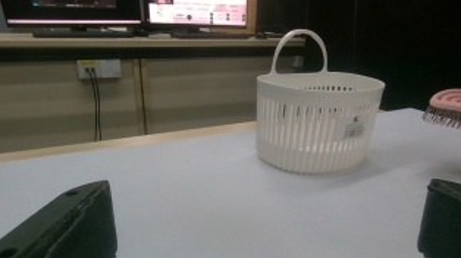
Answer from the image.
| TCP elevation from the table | 11.5 cm |
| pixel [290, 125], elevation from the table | 5.8 cm |
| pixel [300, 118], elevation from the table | 6.8 cm |
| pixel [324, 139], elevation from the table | 4.6 cm |
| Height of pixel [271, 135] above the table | 3.9 cm |
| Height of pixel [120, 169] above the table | 0.0 cm |
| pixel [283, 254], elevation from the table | 0.0 cm |
